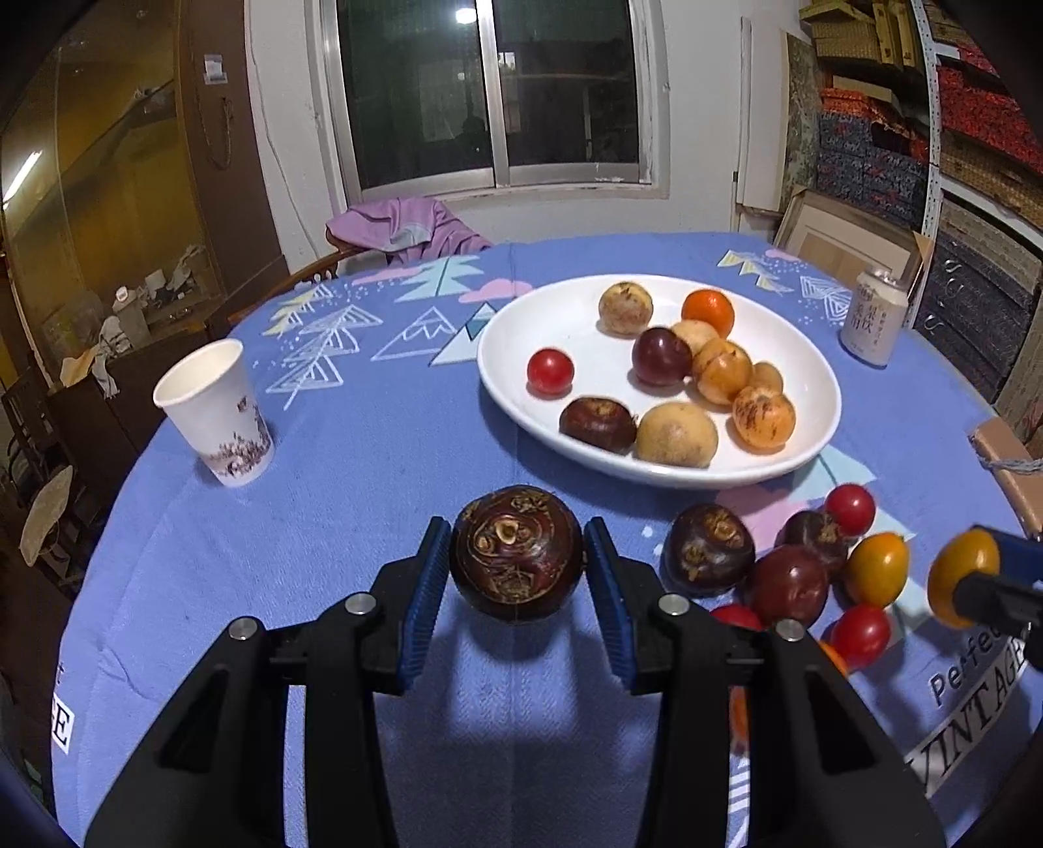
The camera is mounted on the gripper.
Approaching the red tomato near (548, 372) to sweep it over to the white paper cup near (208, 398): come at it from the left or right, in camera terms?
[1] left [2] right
2
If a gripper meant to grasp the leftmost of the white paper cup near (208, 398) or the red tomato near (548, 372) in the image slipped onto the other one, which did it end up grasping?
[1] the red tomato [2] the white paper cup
1
